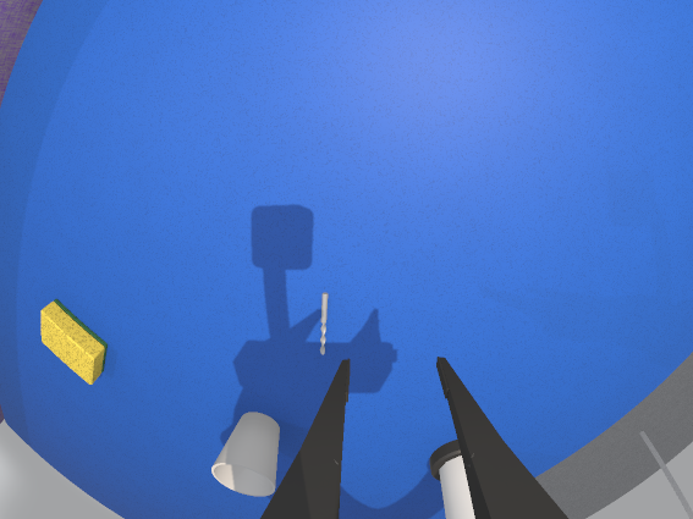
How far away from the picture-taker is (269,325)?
30.2 cm

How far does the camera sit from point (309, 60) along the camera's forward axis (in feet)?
0.697

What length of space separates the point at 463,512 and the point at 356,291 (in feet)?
0.876

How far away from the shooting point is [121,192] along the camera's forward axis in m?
0.262

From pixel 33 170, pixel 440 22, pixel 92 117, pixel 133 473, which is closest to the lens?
pixel 440 22

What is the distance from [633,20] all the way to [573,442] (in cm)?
53.7

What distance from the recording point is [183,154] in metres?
0.245

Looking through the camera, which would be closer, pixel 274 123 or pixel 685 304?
pixel 274 123

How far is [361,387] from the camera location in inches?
12.76

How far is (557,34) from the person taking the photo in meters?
0.182

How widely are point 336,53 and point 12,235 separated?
473 millimetres

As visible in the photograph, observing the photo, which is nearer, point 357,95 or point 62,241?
point 357,95

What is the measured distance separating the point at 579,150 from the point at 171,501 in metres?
0.895

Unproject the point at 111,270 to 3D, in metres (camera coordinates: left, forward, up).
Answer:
(0.252, 0.296, -0.010)

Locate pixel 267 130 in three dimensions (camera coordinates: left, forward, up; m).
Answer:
(0.061, 0.235, 0.098)

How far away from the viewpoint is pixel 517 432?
346mm

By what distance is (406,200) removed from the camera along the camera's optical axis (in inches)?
9.76

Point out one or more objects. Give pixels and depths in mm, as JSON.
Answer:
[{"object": "cup", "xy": [251, 453], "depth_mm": 292}, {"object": "sponge", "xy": [72, 341], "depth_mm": 303}]
